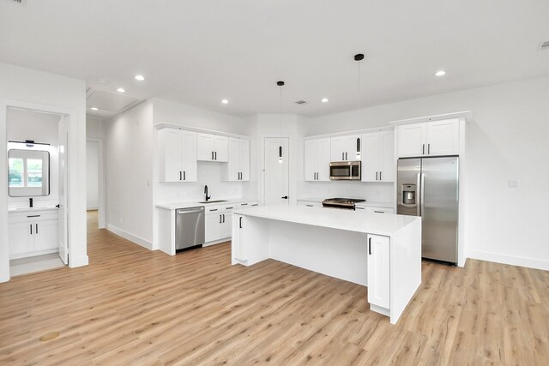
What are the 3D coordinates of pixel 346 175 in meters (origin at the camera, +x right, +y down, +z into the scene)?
(1.56, -0.17, 5.73)

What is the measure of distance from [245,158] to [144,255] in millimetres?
2995

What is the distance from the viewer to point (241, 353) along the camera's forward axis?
213 centimetres

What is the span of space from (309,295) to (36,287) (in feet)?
11.3

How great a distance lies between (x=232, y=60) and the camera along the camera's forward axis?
11.3ft

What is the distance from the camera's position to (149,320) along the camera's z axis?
2.62 m

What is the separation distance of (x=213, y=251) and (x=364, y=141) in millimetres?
3747

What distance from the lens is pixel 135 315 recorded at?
270cm

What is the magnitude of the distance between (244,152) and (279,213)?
116 inches

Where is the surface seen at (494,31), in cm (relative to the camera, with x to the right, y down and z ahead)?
(228, -157, 273)

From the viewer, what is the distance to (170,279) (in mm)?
3631

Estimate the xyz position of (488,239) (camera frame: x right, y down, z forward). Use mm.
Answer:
(3606, 954, 4445)

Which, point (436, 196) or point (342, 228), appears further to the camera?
point (436, 196)

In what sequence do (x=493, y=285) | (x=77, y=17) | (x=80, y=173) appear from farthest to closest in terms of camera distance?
(x=80, y=173) > (x=493, y=285) > (x=77, y=17)

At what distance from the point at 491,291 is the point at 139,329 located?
4.03 metres

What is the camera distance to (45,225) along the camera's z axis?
4668 mm

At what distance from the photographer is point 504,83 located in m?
4.23

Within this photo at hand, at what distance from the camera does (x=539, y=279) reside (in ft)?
11.9

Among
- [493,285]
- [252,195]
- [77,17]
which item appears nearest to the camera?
[77,17]

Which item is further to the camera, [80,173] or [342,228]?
[80,173]

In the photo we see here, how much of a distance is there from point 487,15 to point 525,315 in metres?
2.98

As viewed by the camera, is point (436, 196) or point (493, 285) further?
point (436, 196)

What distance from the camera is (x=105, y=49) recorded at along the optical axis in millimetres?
3127
